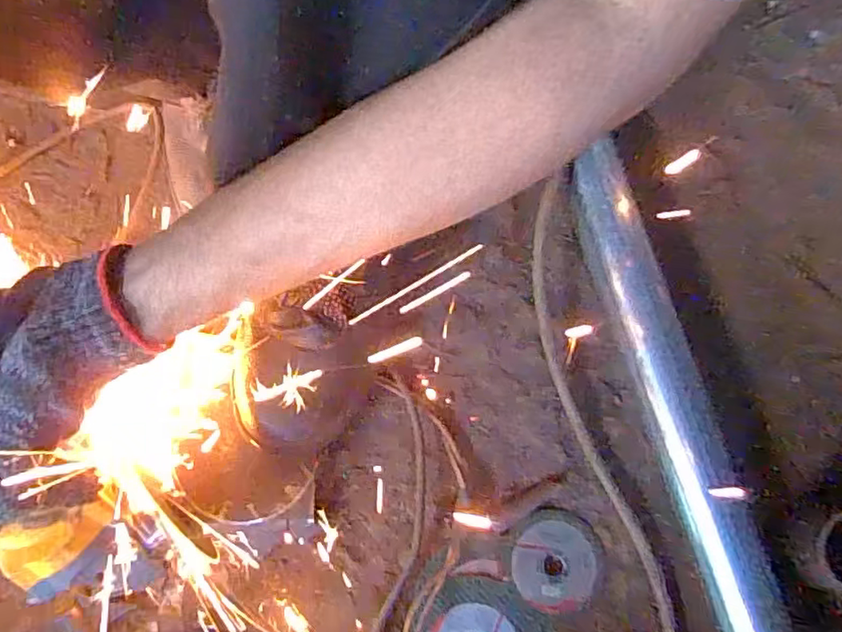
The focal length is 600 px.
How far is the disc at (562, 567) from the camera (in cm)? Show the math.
Opposite edges: (556, 508), (556, 614)
Actual span ≈ 8.2 cm
Span in the image = 614 - 508 = 106 px
Depth = focal length × actual span / span in the image = 600 × 8.2 / 106 = 46.4 cm
